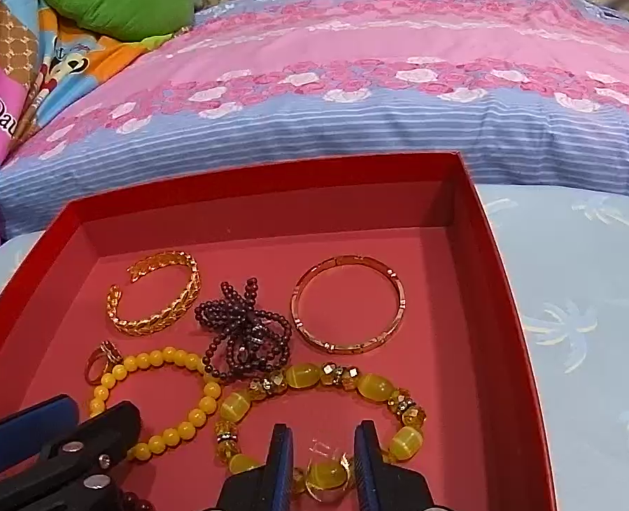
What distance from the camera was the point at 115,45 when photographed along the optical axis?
0.671 m

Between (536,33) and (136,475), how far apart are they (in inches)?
26.61

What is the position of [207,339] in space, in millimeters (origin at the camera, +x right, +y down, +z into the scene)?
(-53, 40, 205)

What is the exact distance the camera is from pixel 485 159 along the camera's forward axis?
0.968ft

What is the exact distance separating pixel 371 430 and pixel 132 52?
773 millimetres

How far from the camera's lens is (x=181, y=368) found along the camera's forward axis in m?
0.193

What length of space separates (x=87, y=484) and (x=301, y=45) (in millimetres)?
528

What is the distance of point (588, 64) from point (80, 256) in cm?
54.0

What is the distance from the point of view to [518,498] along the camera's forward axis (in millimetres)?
101

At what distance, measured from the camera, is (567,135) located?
27.3cm

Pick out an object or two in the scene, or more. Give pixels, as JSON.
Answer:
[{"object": "amber bracelet", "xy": [320, 414]}]

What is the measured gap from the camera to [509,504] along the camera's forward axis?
0.107 metres

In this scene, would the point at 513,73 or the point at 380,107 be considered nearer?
the point at 380,107

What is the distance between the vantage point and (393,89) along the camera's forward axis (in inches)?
13.20

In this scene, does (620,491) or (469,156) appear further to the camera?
(469,156)

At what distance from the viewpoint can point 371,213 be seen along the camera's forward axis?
0.241 m

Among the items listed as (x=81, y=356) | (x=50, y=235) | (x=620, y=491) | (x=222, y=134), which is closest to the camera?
(x=620, y=491)

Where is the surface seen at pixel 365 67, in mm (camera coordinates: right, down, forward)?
(48, -187, 398)
